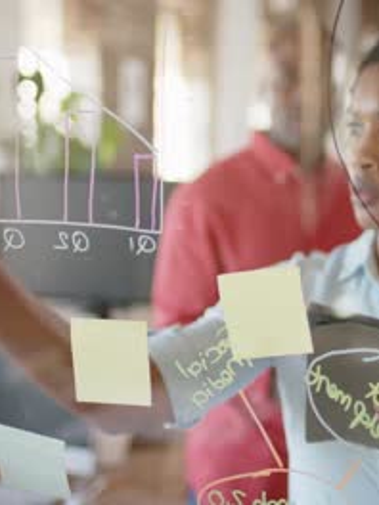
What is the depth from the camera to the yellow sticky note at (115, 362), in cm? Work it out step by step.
Opposite edges: (111, 319), (112, 404)
True size across the line of sight ≈ 9.5 cm
Size in the image = √((112 − 111)² + (404 − 319)²) = 85 px
Focal length ≈ 840 px
Depth = focal length × true size ÷ size in the image = 840 × 9.5 ÷ 85 = 93.9 cm
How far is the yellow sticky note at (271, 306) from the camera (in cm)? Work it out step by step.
Opposite edges: (256, 269), (271, 357)
True size across the line of sight ≈ 9.2 cm
Size in the image = √((271 − 256)² + (357 − 269)²) = 89 px
Depth = focal length × true size ÷ size in the image = 840 × 9.2 ÷ 89 = 86.8 cm
